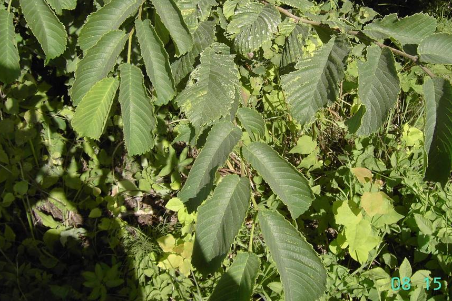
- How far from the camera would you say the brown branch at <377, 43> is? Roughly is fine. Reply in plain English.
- That's 59 centimeters.
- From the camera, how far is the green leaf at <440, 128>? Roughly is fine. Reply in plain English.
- About 52 centimeters from the camera.
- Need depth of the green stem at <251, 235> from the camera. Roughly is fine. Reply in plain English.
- Its depth is about 60 centimeters.
